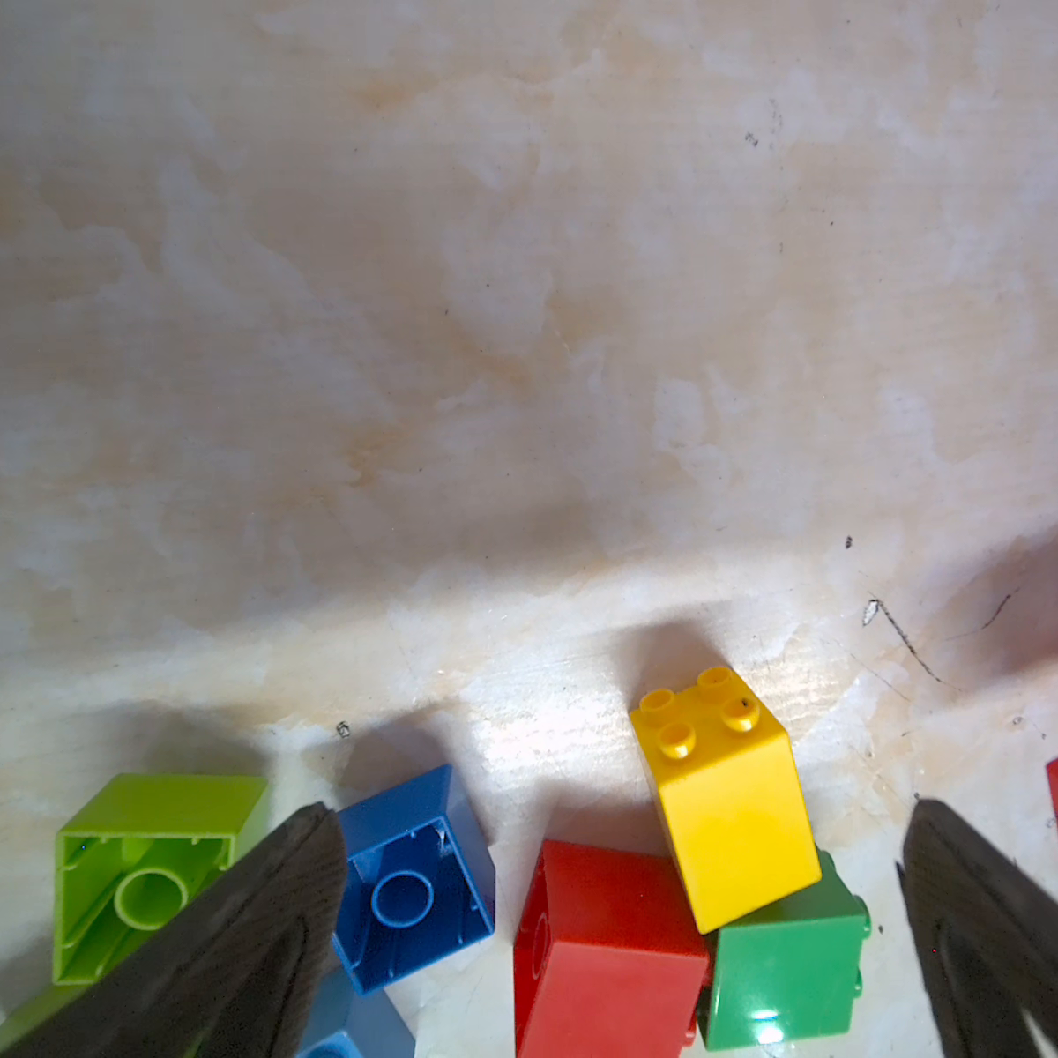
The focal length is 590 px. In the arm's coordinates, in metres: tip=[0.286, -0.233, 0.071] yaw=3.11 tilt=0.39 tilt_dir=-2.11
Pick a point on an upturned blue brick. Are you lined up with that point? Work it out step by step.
Upturned blue brick: pixel (415, 870)
Going straight down, the gripper lands at: (567, 684)
Error right in the image ≈ -0.036 m
Error up in the image ≈ -0.029 m
Image right, in the arm's axes = (cos(yaw), sin(yaw)) = (cos(3.11), sin(3.11)) = (-1.000, 0.032)
Image up, in the arm's axes = (-sin(yaw), cos(yaw)) = (-0.032, -1.000)
Move = error right · image right + error up · image up = -0.036 · (-1.000, 0.032) + (-0.029) · (-0.032, -1.000) = (0.037, 0.028) m
Target = tip + move = (0.286, -0.233) + (0.037, 0.028) = (0.323, -0.205) m
Length of the move = √(0.037² + 0.028²) = 0.046 m
Lined up (within 0.02 m)? 0.046 ≥ 0.02, so no
